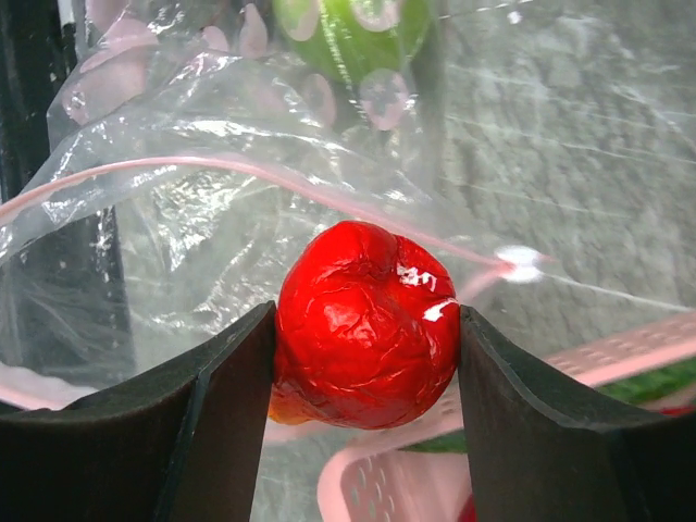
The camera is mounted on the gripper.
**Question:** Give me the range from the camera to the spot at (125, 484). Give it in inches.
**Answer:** 2.5 in

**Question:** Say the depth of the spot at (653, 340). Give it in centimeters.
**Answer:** 19.6 cm

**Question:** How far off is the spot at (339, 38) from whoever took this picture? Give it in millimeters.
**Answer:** 208 mm

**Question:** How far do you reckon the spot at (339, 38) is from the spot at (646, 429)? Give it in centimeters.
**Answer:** 20.4 cm

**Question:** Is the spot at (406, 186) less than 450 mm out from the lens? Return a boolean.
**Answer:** True

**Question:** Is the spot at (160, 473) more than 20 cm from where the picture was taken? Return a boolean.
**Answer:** False

